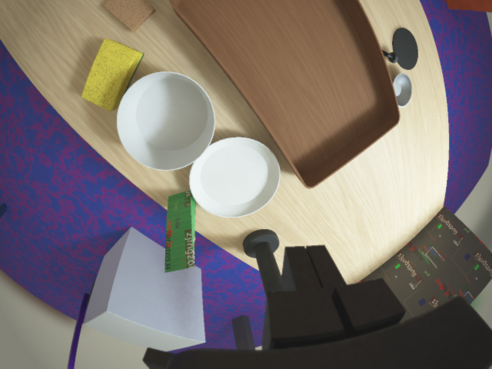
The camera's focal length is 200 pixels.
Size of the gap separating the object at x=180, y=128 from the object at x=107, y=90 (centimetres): 2.1 cm
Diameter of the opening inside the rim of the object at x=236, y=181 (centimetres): 16.3 cm
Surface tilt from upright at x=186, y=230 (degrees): 11°
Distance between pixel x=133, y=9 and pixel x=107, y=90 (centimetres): 13.4 cm
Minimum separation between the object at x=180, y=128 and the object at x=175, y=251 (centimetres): 8.4 cm
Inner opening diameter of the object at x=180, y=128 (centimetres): 13.9 cm
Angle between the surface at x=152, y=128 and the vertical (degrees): 90°
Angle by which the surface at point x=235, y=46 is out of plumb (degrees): 90°
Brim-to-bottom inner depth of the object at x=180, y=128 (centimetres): 5.6 cm
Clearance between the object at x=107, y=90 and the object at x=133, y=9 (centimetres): 2.4 cm
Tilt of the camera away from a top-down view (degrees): 33°
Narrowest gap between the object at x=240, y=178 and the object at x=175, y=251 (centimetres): 0.6 cm
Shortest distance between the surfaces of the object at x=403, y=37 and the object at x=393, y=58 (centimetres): 1.1 cm
